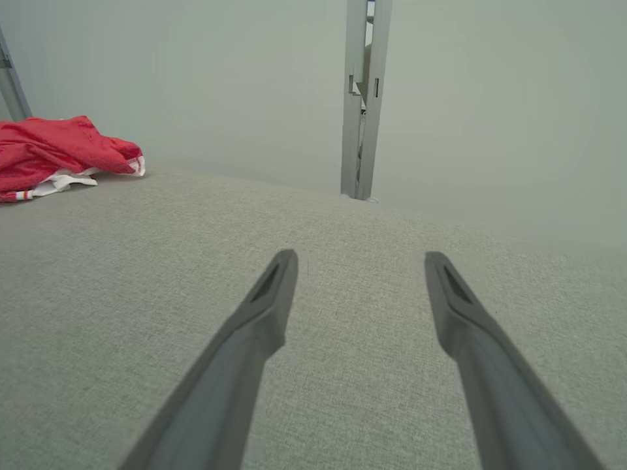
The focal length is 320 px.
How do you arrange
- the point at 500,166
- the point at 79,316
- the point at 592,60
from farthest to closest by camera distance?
the point at 500,166 > the point at 592,60 > the point at 79,316

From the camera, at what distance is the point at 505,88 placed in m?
0.558

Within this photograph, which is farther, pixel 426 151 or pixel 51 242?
pixel 426 151

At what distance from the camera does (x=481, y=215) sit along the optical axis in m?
0.690

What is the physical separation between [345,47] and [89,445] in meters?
0.686

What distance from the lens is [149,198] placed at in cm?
44.1

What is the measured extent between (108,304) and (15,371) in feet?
0.227

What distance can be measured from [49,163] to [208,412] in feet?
1.763

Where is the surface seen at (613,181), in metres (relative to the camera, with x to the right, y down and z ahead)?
(0.587, -0.105, 0.559)

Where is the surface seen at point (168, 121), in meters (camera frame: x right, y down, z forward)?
(-0.372, -0.295, 0.867)

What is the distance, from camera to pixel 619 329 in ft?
0.804

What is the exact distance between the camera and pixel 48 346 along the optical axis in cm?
24.7

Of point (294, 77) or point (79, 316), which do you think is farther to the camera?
point (294, 77)

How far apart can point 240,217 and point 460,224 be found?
278 mm

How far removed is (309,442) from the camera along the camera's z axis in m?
0.184

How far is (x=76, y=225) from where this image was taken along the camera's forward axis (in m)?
0.382

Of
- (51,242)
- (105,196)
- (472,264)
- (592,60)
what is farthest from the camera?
(592,60)

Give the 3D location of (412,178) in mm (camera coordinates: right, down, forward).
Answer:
(225, -128, 711)

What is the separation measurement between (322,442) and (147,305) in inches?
6.94

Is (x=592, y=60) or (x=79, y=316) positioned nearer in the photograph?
(x=79, y=316)

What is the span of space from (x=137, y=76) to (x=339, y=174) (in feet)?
1.834

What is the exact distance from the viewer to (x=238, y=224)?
378 mm

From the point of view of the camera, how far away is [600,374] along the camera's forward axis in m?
0.209
